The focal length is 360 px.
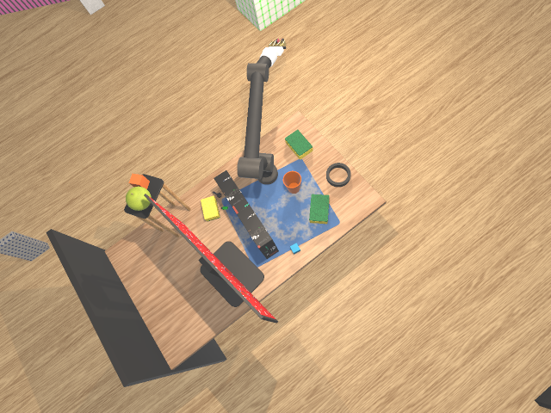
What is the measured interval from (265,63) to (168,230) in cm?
75.5

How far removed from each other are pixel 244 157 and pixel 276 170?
0.288 m

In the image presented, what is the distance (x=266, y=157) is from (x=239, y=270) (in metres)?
0.448

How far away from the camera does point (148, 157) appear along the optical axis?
100.86 inches

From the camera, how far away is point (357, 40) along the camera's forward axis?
2.661 m

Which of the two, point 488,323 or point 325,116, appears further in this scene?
point 325,116

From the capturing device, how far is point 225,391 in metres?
1.992

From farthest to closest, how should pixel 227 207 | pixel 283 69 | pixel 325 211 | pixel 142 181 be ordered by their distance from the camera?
pixel 283 69 → pixel 227 207 → pixel 325 211 → pixel 142 181

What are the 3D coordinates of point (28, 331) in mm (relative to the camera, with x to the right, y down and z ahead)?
(-1528, 776, 2251)

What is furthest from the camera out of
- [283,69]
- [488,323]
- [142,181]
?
[283,69]

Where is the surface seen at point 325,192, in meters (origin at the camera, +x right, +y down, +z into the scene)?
(0.201, -0.058, 1.474)

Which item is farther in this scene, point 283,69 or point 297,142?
point 283,69

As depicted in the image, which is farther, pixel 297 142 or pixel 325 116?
pixel 325 116

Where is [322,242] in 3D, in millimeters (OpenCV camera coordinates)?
(182, 138, 1407)

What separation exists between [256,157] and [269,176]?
0.261 metres

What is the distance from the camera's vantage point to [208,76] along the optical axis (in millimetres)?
2731

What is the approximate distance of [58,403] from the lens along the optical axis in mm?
2087

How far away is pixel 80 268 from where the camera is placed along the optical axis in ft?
4.018

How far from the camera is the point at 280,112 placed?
254.3 centimetres

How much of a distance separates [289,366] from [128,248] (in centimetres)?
109.7

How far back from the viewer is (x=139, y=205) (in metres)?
1.178

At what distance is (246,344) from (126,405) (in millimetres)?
746

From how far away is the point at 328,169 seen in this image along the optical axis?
4.856ft
